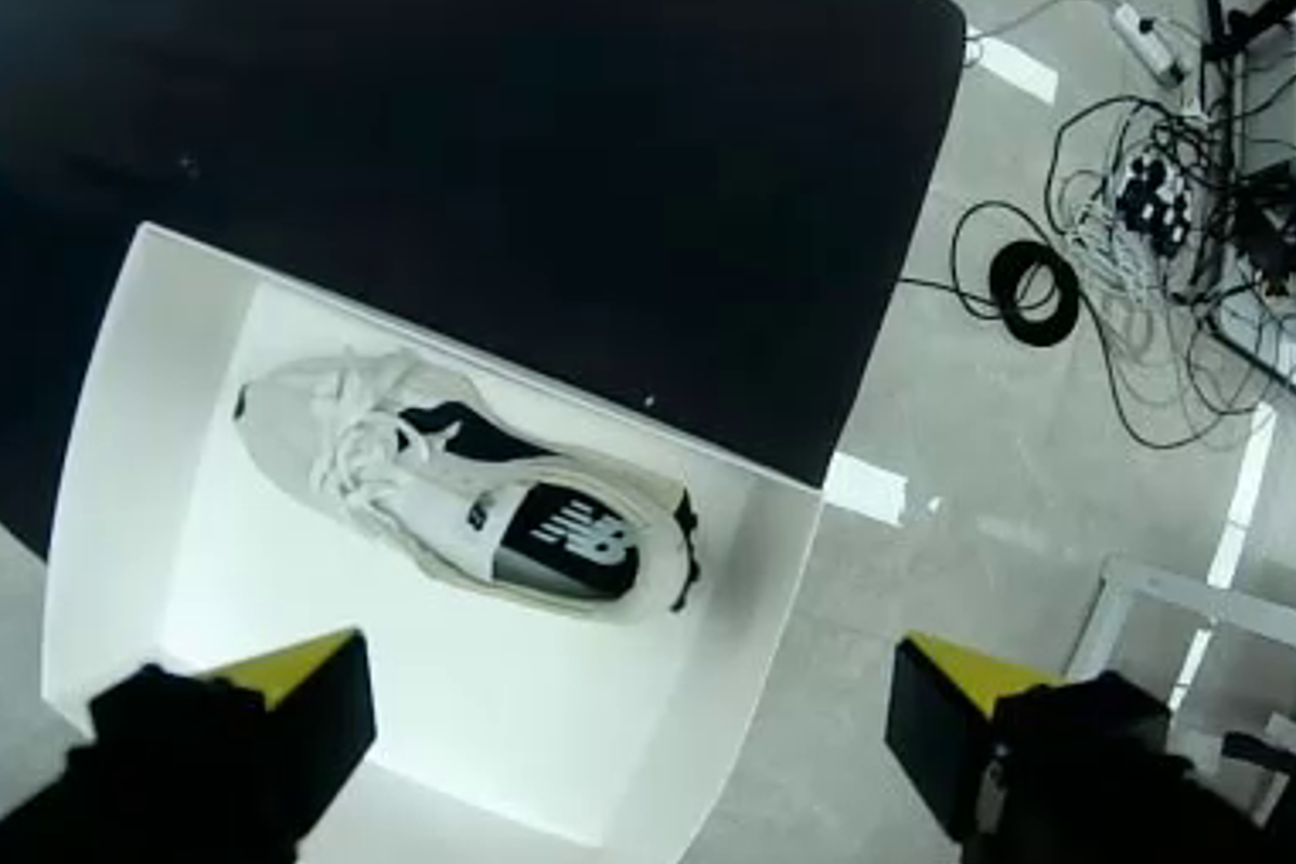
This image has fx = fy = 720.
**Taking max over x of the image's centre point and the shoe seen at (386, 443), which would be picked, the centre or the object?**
The centre

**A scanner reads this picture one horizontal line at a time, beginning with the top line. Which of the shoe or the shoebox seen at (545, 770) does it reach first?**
The shoe

